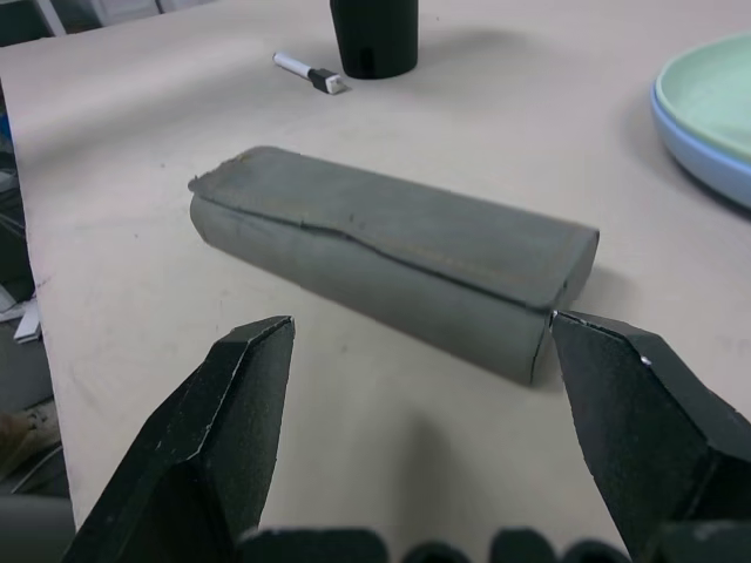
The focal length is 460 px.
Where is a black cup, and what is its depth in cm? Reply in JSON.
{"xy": [377, 29], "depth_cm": 32.3}
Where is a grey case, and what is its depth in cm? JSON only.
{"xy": [467, 275], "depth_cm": 12.9}
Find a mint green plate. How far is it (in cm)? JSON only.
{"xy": [702, 88], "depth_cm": 23.2}
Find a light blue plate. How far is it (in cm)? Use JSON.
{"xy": [721, 170], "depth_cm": 17.0}
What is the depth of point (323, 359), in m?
0.152
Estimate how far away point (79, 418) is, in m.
0.145
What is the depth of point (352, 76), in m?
0.354
